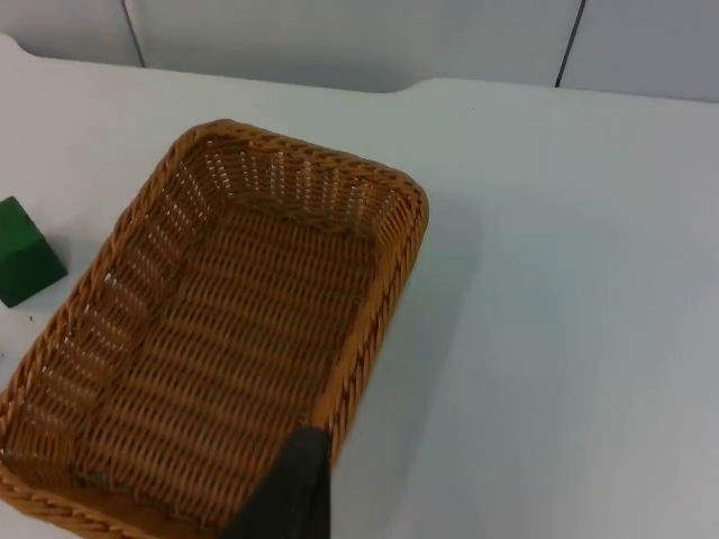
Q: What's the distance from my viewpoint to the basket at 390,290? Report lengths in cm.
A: Maybe 44.2cm.
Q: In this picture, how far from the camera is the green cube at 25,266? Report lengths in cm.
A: Maybe 48.5cm.
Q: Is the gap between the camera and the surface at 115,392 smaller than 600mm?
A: yes
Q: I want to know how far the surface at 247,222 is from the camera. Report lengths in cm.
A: The camera is 53.1cm from the surface at 247,222.
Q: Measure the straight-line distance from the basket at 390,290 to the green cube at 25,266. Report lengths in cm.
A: It comes to 25.9cm.
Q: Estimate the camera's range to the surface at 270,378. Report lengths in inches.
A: The surface at 270,378 sits about 18.3in away.
